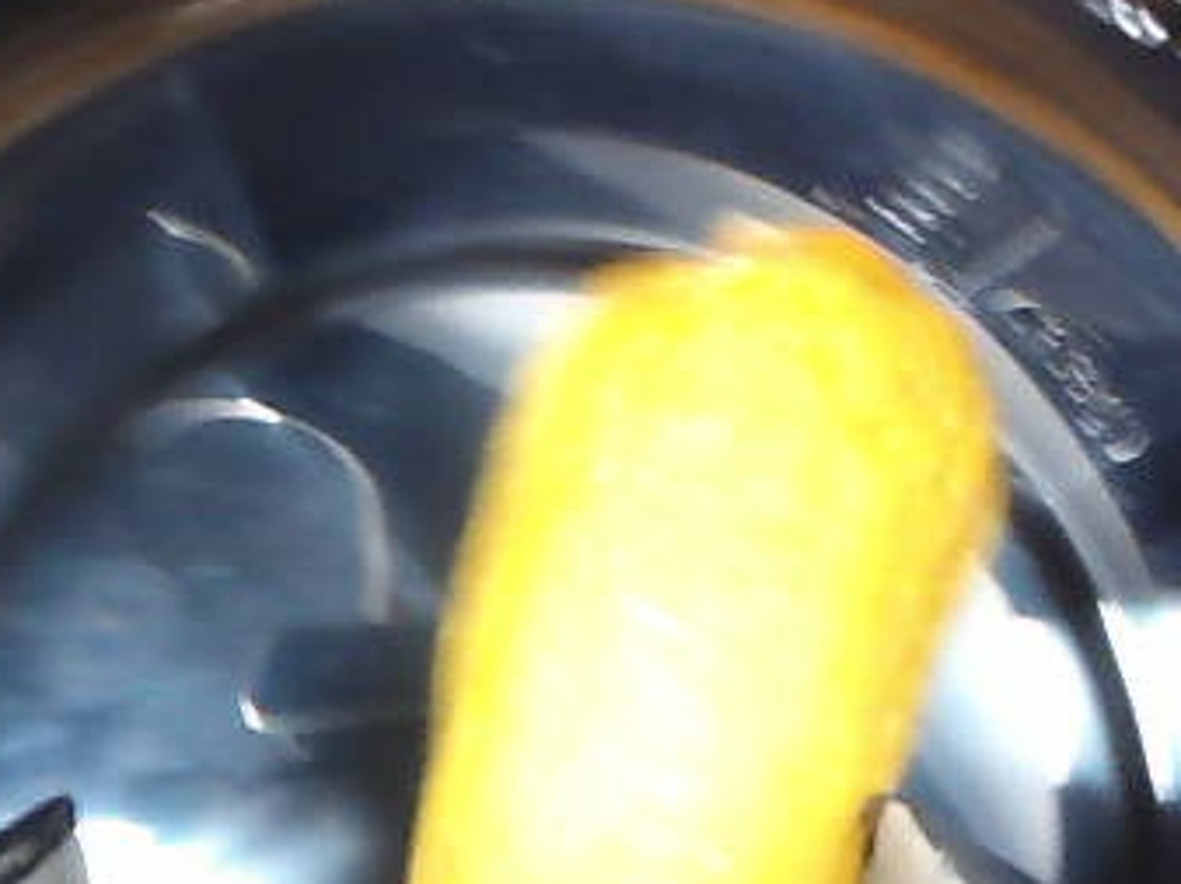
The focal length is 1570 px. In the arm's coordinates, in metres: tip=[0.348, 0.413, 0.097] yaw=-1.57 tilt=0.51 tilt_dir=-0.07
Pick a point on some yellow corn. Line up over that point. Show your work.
Yellow corn: at (686, 857)
Spot straight below the gripper: (480, 837)
Error right in the image ≈ 0.015 m
Error up in the image ≈ -0.001 m
Image right, in the arm's axes = (cos(yaw), sin(yaw)) = (cos(-1.57), sin(-1.57)) = (0.001, -1.000)
Image up, in the arm's axes = (-sin(yaw), cos(yaw)) = (1.000, 0.001)
Move = error right × image right + error up × image up = 0.015 × (0.001, -1.000) + (-0.001) × (1.000, 0.001) = (-0.001, -0.015) m
New position = tip + move = (0.348, 0.413) + (-0.001, -0.015) = (0.347, 0.398) m
Length of the move = √((-0.001)² + (-0.015)²) = 0.015 m
Already lined up (within 0.02 m)? 0.015 < 0.02, so yes
